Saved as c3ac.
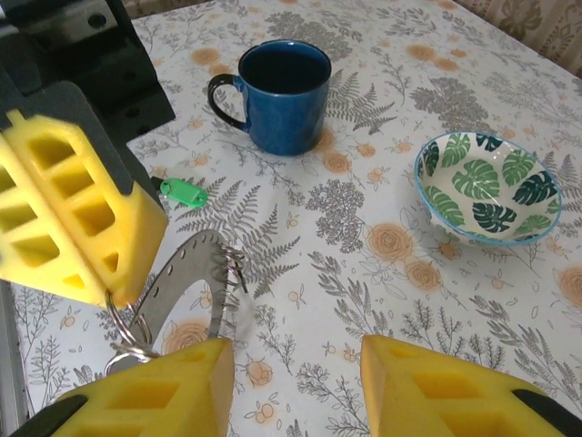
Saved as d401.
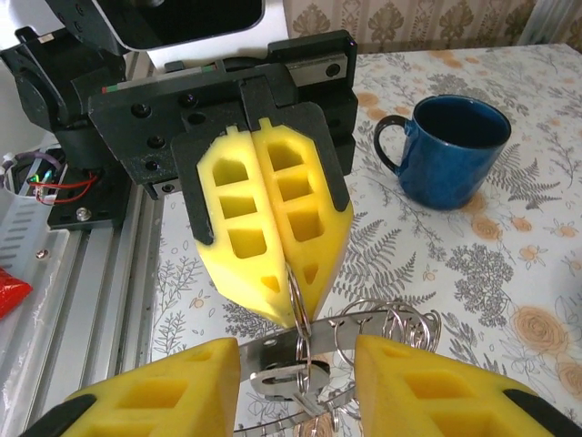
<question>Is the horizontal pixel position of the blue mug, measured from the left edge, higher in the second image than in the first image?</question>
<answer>yes</answer>
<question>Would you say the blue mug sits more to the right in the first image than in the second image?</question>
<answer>no</answer>
